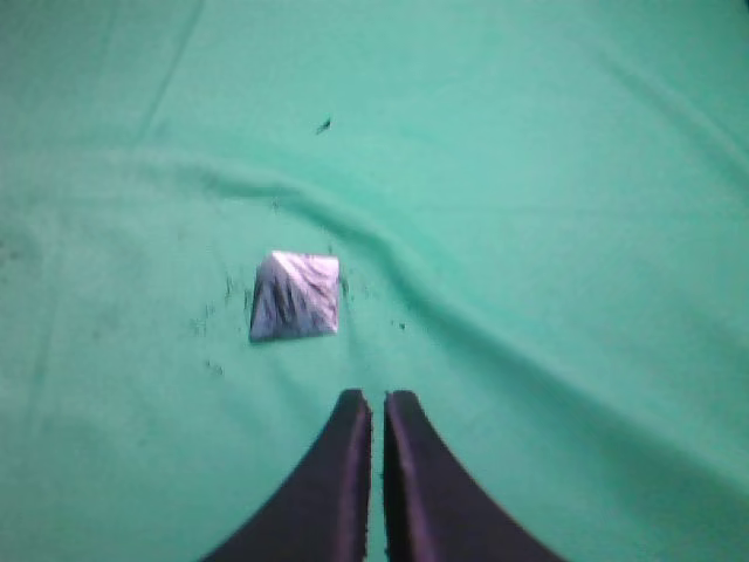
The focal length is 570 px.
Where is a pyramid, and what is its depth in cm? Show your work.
Location: (295, 299)
Endpoints: (253, 296), (337, 298)
Apparent size = sqrt((337 - 253)^2 + (298 - 296)^2) = 84 px
Actual size: about 5.6 cm
Depth = focal length * actual size / apparent size = 570 * 5.6 / 84 = 38.0 cm
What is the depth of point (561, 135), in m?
0.459
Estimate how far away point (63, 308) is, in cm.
41.8
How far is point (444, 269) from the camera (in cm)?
40.1
